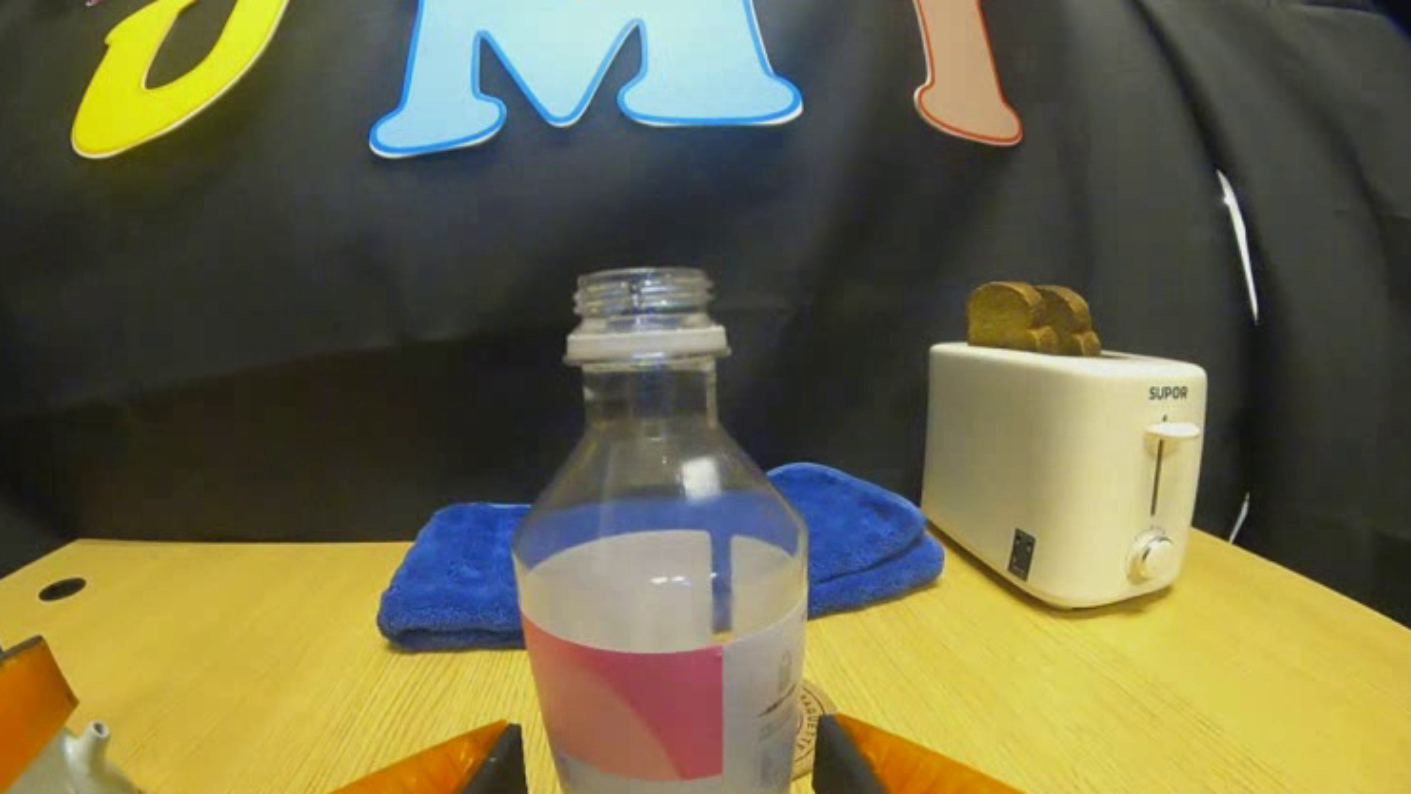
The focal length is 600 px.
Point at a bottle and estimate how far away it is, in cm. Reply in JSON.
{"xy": [655, 555], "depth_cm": 9.5}
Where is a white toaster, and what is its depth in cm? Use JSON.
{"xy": [1063, 436], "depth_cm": 27.9}
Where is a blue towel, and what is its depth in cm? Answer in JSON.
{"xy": [867, 545], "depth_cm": 35.2}
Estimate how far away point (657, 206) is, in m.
0.440
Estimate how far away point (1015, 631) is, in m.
0.288
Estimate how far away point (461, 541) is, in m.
0.387
